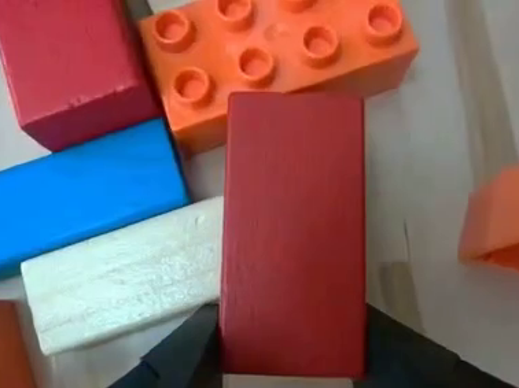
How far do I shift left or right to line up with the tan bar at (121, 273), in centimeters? Probably 4 centimeters to the left.
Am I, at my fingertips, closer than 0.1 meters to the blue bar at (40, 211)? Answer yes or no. yes
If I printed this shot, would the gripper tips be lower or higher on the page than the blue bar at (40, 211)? In the shot, the gripper tips appear lower than the blue bar at (40, 211).
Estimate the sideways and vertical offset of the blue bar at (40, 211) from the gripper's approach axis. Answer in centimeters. To line the gripper up with the blue bar at (40, 211) in its own frame, it should move 6 centimeters to the left and 3 centimeters up.
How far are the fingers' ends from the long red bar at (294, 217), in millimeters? Around 33 millimeters to the long red bar at (294, 217).
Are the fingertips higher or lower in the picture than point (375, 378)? The fingertips are higher in the picture.
